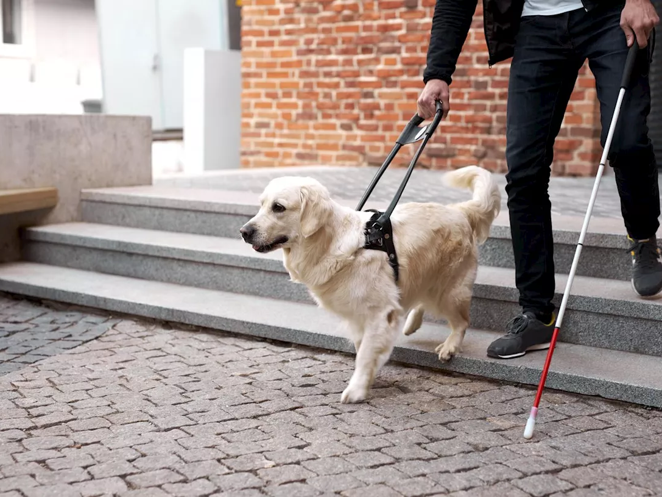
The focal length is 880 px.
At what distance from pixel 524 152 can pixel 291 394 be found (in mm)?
1398

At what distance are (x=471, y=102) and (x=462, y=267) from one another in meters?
4.62

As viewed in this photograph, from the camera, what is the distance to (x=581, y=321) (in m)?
3.98

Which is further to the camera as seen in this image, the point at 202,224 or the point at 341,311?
the point at 202,224

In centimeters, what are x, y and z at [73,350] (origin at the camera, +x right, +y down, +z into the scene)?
(-131, 52, 449)

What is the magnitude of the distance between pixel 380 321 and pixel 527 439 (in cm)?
77

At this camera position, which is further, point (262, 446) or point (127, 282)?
point (127, 282)

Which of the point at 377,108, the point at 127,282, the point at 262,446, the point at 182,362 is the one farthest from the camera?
the point at 377,108

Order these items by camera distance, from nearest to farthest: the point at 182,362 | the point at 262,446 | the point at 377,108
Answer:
the point at 262,446, the point at 182,362, the point at 377,108

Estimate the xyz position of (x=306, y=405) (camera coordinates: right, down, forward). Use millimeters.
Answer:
(-101, 631, 3543)

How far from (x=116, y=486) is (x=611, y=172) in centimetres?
638

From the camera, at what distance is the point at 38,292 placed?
5.53m

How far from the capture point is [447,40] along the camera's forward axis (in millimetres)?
3763

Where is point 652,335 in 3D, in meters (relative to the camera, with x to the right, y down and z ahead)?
(1.39, 0.37, 3.78)

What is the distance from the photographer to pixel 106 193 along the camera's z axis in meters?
6.45

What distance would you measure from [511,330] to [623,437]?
0.82m

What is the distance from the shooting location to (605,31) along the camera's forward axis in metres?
3.41

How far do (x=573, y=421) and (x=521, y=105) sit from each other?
1.29 metres

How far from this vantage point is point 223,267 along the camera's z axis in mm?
5278

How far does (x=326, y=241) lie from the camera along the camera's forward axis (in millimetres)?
3550

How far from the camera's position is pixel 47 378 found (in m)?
3.99

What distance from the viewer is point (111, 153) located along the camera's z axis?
6.79m

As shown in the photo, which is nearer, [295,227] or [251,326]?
[295,227]
